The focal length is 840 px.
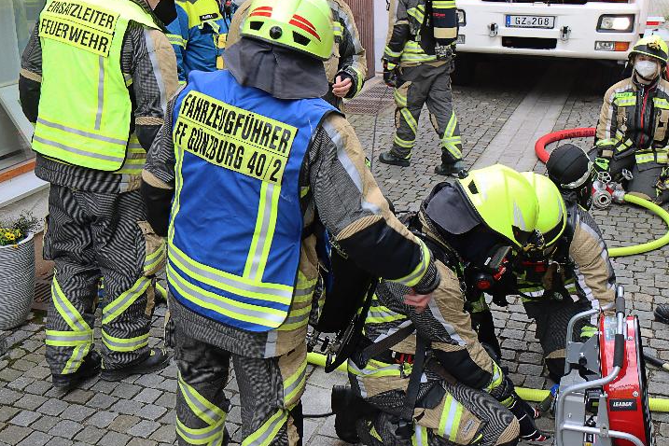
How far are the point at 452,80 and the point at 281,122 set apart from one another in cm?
979

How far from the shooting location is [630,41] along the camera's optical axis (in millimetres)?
10265

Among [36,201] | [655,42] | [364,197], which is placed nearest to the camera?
[364,197]

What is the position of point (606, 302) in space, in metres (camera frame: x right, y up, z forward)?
(1.20, -0.35, 3.68)

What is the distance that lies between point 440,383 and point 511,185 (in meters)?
0.88

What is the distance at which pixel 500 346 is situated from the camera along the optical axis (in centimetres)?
473

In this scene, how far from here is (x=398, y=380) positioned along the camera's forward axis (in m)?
3.52

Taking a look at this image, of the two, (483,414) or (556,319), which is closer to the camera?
(483,414)

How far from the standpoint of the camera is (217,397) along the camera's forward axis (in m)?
3.40

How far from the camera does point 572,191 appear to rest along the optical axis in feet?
13.1

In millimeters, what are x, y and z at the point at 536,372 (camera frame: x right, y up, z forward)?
(1092, -808, 4507)

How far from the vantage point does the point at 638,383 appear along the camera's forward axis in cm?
314

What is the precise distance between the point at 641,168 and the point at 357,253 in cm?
518

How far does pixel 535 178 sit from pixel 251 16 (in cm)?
146

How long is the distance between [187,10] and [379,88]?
6565mm

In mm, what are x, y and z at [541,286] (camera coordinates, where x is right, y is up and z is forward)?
(995, -307, 4007)

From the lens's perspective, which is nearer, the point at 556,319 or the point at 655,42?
the point at 556,319

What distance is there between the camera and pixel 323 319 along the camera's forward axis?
345 cm

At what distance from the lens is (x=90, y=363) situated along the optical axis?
4.49 metres

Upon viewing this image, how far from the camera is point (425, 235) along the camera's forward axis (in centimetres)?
352

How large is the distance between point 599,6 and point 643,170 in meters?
3.77

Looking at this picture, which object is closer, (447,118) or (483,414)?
(483,414)

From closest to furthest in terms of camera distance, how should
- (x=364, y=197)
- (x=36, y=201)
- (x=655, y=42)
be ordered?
(x=364, y=197), (x=36, y=201), (x=655, y=42)
